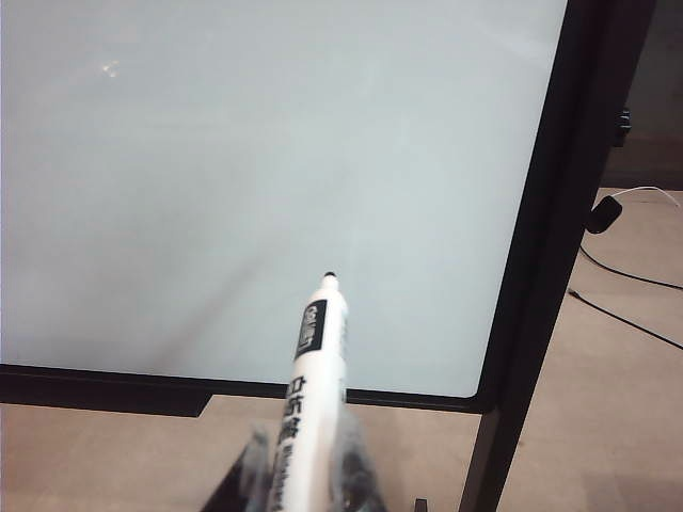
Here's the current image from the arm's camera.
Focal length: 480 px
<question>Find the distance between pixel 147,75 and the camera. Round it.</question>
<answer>0.27 m</answer>
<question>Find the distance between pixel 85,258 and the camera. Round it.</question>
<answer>0.34 m</answer>
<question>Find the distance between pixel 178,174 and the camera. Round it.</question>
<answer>0.30 m</answer>
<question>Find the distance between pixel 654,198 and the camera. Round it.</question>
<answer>2.37 m</answer>
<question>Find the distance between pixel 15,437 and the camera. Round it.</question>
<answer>1.18 m</answer>
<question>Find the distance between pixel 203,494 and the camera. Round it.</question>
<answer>1.06 m</answer>
